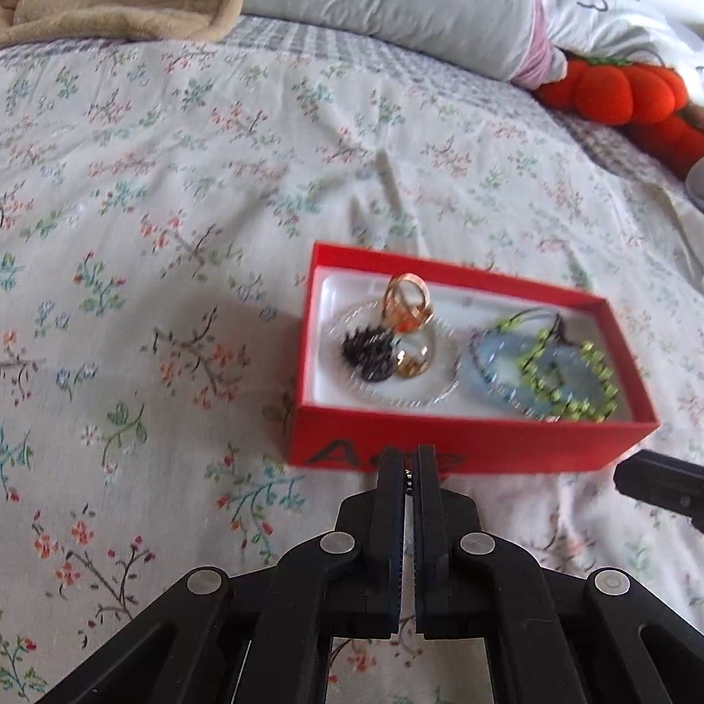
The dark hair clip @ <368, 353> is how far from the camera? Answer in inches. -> 7.1 inches.
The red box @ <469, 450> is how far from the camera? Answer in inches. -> 7.1 inches.
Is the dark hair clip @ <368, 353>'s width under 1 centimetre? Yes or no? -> No.
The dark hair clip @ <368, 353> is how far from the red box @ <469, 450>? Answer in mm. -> 61 millimetres.
